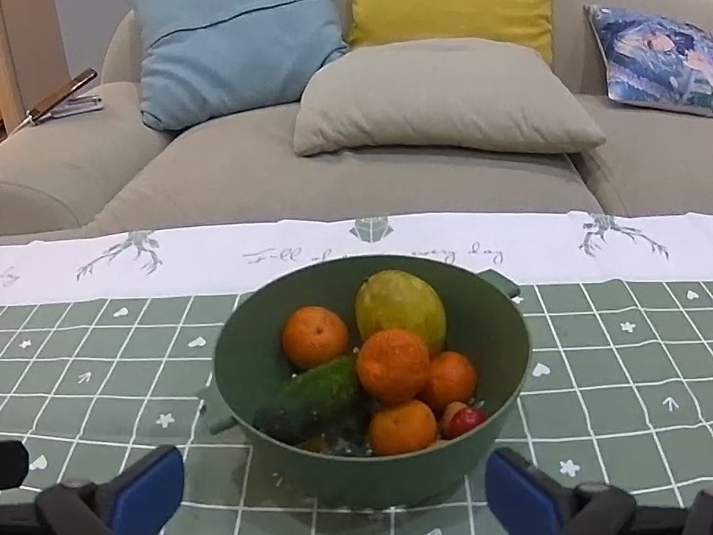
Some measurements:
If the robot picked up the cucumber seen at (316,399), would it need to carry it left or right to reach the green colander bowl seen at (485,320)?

right

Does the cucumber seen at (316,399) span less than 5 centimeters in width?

yep

